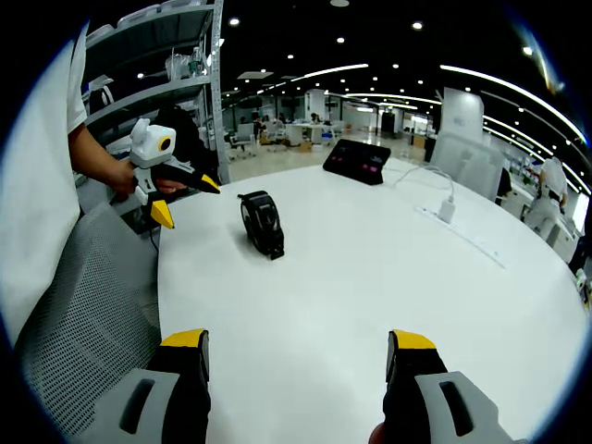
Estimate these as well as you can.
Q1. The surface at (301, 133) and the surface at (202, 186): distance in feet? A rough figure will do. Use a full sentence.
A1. In the real scene, the surface at (301, 133) and the surface at (202, 186) are separated by 16ft, point to point.

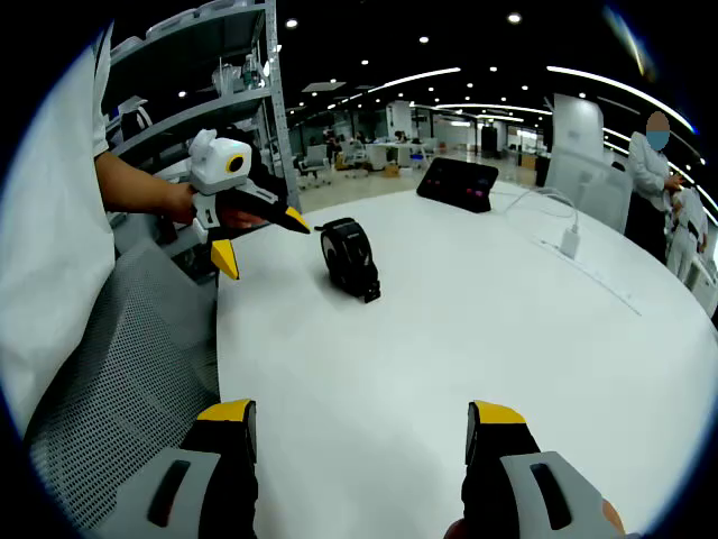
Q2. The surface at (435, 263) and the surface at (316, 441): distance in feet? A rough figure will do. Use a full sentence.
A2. In the real scene, the surface at (435, 263) and the surface at (316, 441) are separated by 1ft, point to point.

